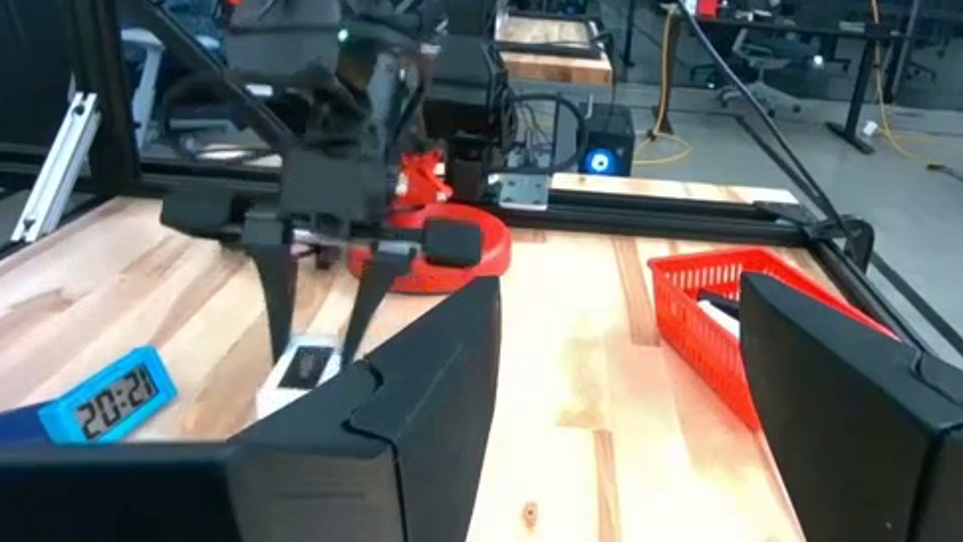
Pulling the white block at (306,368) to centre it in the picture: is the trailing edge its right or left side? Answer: Left.
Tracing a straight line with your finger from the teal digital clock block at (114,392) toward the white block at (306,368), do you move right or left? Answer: Right.
